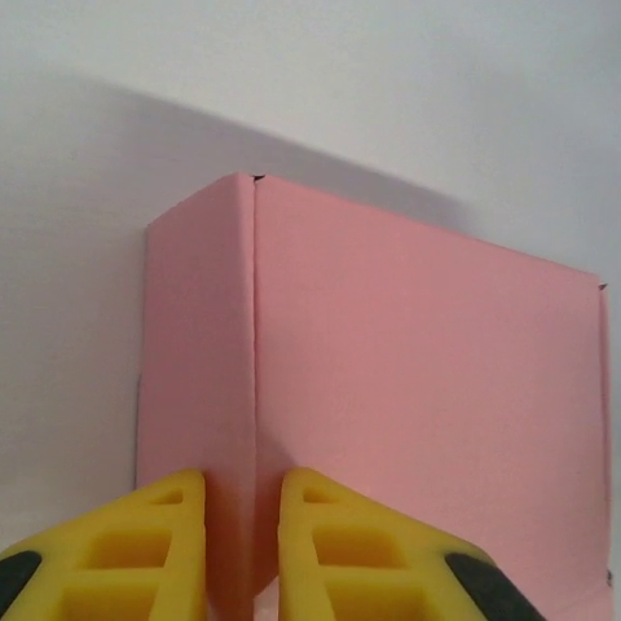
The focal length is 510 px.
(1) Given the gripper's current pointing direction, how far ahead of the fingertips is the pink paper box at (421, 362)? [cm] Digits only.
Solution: 3.5
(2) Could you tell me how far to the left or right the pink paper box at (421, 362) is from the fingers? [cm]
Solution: 4.1 to the right
